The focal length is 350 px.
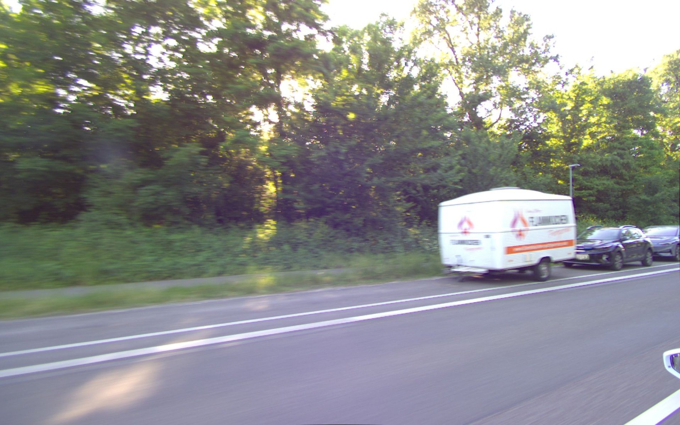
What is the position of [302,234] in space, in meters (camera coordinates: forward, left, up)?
(13.85, 1.57, -0.73)

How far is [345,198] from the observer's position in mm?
14635

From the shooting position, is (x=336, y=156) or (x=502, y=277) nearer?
(x=502, y=277)

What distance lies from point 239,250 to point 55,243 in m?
5.06

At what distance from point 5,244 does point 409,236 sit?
14.1 m

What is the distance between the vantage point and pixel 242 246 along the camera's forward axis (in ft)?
39.8

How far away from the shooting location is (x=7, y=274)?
27.6 feet

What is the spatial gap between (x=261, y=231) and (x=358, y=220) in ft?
14.5

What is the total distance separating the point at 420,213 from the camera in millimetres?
24992

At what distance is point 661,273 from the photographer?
10.3m

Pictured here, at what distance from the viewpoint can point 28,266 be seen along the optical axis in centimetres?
889

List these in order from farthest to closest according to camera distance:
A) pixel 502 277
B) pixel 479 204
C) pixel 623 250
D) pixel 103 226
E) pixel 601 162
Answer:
pixel 601 162, pixel 623 250, pixel 103 226, pixel 502 277, pixel 479 204

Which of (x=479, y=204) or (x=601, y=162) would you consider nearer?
(x=479, y=204)

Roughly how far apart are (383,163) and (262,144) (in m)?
5.35

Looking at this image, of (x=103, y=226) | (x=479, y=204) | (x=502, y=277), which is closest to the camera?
(x=479, y=204)

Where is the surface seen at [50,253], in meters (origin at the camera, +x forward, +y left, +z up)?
(9.54, 8.00, -1.02)

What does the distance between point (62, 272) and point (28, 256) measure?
1.28 metres

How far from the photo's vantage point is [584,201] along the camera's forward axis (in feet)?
106

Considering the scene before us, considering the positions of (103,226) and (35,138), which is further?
(35,138)

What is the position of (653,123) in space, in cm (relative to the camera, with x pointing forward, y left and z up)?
(3768, -3357, 953)

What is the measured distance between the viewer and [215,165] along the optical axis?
1513 centimetres

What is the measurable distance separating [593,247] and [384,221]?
26.2 ft

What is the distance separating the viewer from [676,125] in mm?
37633
